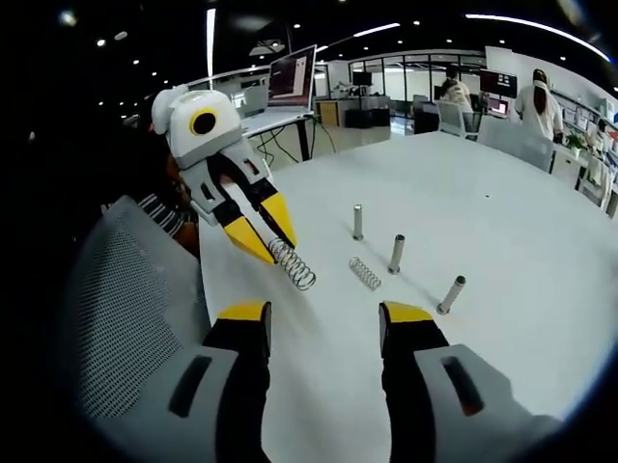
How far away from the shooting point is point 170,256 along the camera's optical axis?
251 millimetres

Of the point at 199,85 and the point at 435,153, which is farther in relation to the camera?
the point at 199,85

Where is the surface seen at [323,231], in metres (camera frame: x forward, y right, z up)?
(0.357, 0.013, -0.018)

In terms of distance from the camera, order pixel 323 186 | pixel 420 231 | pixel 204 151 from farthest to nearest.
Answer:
pixel 323 186, pixel 420 231, pixel 204 151

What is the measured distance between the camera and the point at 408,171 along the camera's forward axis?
21.79 inches

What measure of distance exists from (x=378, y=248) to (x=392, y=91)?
577.1cm

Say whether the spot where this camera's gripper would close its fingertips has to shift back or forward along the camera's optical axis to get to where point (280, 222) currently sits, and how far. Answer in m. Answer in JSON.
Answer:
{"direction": "forward", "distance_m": 0.051}

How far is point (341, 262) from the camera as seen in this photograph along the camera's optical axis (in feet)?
0.952

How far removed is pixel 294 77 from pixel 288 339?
0.753 m

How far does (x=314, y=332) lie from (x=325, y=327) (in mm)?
14

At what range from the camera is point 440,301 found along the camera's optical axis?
0.206 metres

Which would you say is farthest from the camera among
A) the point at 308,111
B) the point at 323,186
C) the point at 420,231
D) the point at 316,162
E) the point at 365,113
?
the point at 365,113

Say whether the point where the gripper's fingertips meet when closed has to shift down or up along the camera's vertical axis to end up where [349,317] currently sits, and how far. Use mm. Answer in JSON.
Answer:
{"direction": "down", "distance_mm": 48}

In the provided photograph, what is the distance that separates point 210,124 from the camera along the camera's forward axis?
15.0 centimetres

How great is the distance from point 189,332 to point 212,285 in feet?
0.292

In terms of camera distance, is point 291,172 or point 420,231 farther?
point 291,172

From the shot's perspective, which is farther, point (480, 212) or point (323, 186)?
point (323, 186)

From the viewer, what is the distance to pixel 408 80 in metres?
3.909

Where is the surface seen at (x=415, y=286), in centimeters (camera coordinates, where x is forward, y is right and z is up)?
(23.3, 12.8, -8.5)

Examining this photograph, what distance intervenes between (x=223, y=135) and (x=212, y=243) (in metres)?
0.250

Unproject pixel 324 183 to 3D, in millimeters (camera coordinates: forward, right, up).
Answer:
(526, 22, 98)

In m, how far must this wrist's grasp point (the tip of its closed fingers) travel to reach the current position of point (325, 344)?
0.091

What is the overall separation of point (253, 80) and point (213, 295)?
5955 mm

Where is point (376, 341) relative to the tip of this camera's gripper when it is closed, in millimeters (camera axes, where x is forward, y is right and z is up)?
(56, 58, -65)

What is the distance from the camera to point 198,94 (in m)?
0.136

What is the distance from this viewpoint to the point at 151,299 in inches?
6.54

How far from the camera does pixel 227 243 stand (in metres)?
0.354
